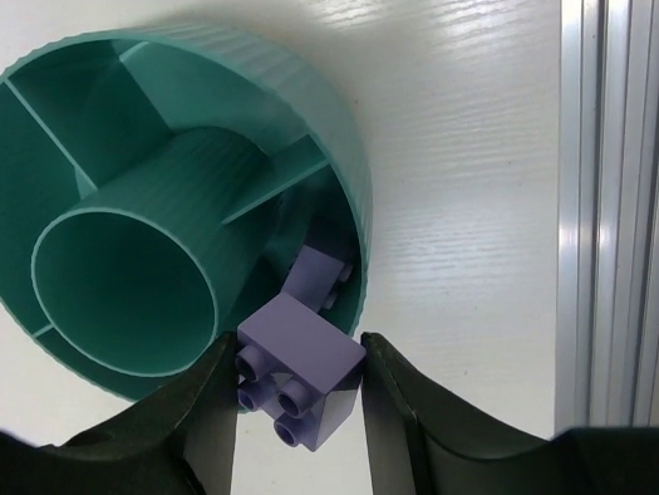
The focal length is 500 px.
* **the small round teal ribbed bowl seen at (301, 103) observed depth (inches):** 6.1
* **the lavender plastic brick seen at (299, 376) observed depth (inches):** 4.9
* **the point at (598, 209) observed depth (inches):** 10.1
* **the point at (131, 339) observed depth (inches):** 6.9
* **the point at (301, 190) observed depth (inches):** 9.0
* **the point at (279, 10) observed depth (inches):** 8.6
